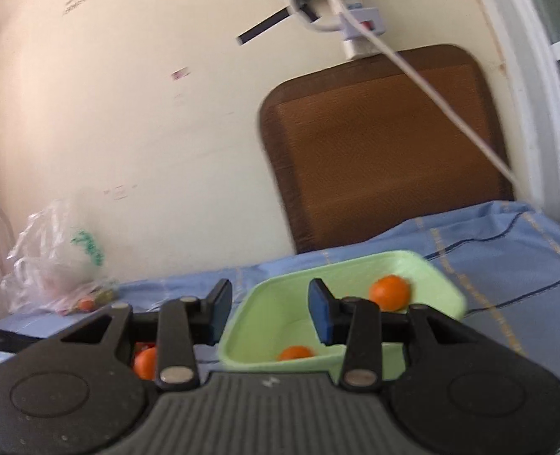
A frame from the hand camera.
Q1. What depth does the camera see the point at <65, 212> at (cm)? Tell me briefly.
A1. Somewhere near 57.6cm.

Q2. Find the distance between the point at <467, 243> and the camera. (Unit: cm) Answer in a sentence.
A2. I'd say 37.3cm.

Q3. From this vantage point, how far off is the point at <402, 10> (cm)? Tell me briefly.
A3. 39.1cm.

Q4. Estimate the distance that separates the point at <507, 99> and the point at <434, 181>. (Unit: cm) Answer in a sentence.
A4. I get 21.1cm.

